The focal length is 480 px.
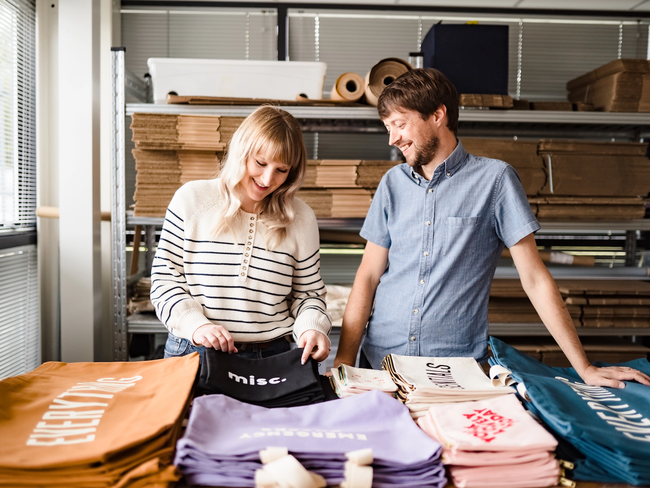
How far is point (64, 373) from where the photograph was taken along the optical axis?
3.37 feet

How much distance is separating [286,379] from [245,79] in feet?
5.85

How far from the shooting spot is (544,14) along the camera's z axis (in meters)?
3.09

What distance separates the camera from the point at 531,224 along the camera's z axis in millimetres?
1320

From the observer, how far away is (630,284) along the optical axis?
2.58m

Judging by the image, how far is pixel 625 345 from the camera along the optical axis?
8.49 feet

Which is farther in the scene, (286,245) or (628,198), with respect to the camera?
(628,198)

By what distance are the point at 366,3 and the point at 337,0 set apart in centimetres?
19

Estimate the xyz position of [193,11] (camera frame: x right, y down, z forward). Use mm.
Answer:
(-824, -1454, 2984)

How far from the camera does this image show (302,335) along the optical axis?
1219mm

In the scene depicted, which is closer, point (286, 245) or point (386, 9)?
point (286, 245)

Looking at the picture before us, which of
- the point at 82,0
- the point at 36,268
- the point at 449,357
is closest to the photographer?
the point at 449,357

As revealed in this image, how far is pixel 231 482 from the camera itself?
73 centimetres

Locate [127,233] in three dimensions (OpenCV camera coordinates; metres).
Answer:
(-1.21, -0.07, 2.93)

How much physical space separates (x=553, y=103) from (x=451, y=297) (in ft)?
5.30

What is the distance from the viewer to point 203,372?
989 millimetres

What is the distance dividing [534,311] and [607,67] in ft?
4.35

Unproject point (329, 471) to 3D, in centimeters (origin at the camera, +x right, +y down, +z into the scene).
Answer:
(1, 35, 74)

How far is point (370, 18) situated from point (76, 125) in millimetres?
1897

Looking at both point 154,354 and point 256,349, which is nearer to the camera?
point 256,349

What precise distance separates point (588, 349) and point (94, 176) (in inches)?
104

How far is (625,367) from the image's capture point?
1118 millimetres

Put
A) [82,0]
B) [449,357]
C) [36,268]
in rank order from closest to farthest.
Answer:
[449,357] → [82,0] → [36,268]
